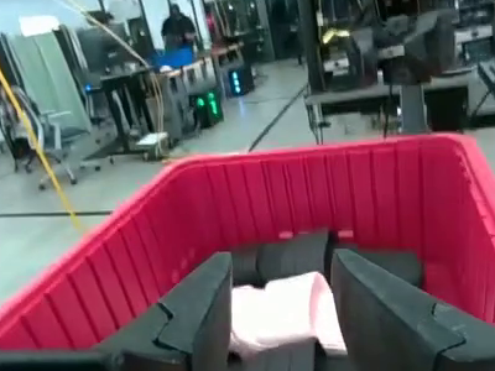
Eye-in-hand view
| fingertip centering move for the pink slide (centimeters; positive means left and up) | (-4, -24) |
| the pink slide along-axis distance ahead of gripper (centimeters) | 30 |
